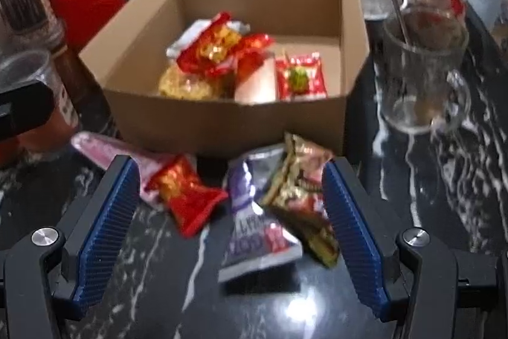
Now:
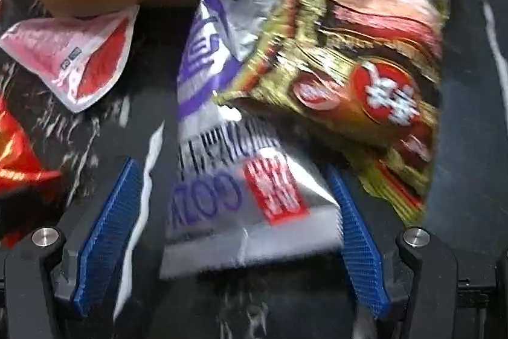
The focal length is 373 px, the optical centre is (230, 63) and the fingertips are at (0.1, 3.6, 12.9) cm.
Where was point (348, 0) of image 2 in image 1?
[309, 169]
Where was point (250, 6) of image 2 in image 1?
[264, 166]
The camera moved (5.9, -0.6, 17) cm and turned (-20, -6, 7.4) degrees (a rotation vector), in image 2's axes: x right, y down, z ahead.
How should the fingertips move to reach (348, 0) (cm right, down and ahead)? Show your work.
In image 1: (309, 169)
Lens distortion: too large to triangulate
Depth by eye ≈ 11.8 cm
Right of the camera ≈ 3.9 cm
Down from the camera ≈ -2.1 cm
From the fingertips = (right, down, depth) − fingertips = (3.9, -2.1, 11.8) − (0.1, 3.6, 12.9) = (3.8, -5.7, -1.1) cm
Between the fingers? no
